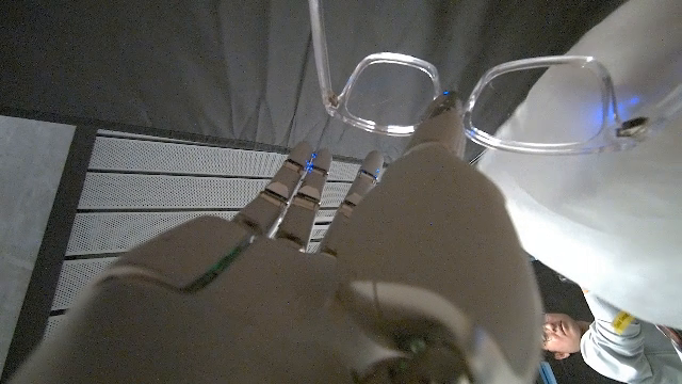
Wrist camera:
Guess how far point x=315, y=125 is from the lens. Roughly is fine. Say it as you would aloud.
Seven hundred sixteen millimetres.
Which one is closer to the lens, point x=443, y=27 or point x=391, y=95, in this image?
Point x=443, y=27.
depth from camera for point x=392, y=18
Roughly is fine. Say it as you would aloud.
Four hundred eighty-three millimetres.
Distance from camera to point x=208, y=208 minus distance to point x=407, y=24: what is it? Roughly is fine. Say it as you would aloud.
Eight hundred thirteen millimetres.
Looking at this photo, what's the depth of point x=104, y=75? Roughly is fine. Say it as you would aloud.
Five hundred six millimetres.
